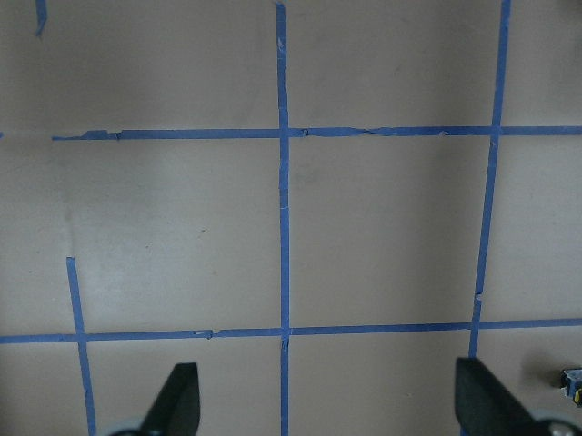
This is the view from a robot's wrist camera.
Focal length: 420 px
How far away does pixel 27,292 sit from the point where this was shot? 49.0 centimetres
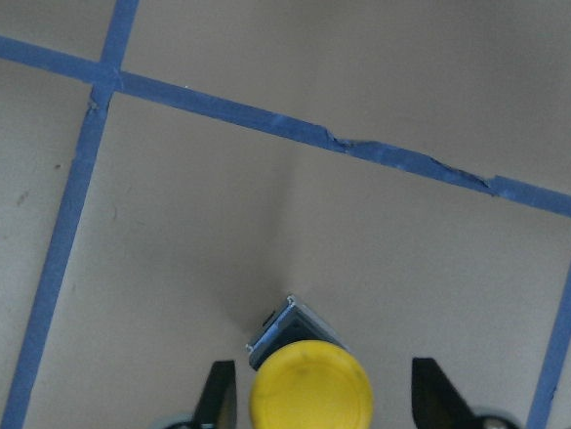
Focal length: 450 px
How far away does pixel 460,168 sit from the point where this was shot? 21.5 centimetres
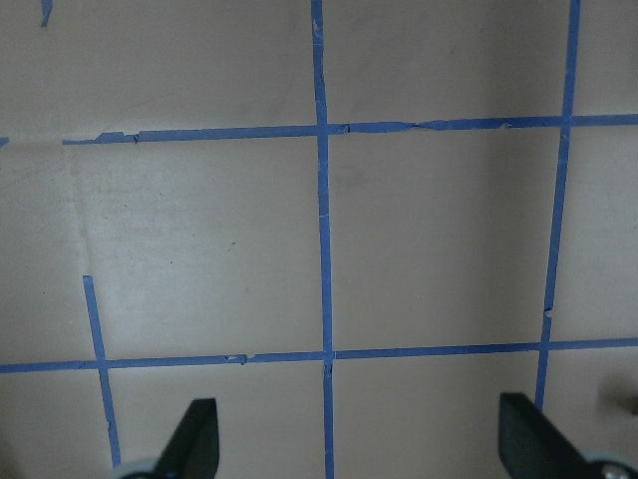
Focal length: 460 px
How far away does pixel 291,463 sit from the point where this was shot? 54.1 centimetres
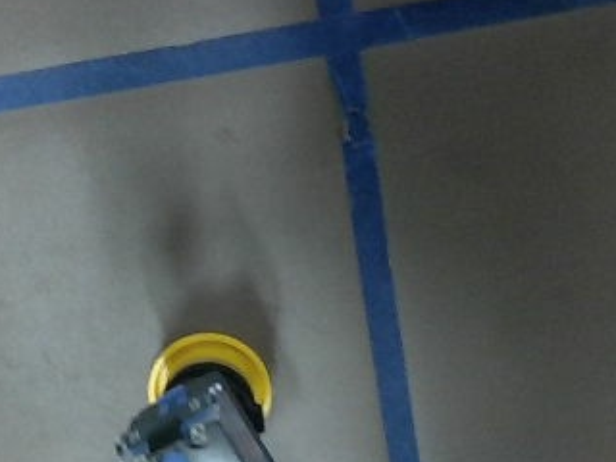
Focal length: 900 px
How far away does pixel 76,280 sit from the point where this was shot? 26.0 centimetres
